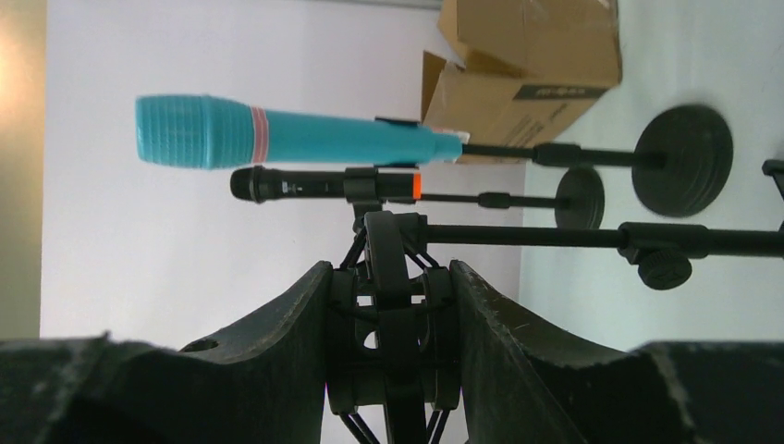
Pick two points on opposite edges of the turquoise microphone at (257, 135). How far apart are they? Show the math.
Actual size ≈ 23.2 cm
Opposite edges: (135, 129), (462, 145)
Size in the image = √((462 - 135)² + (145 - 129)²) = 327 px
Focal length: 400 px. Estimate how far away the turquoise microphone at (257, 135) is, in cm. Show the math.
Depth = focal length · actual size / size in the image = 400 · 23.2 / 327 = 28.4 cm
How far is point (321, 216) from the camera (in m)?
0.80
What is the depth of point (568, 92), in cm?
49.9
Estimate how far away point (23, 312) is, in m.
0.90
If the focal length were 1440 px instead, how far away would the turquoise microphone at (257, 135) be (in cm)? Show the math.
Depth = focal length · actual size / size in the image = 1440 · 23.2 / 327 = 102.2 cm
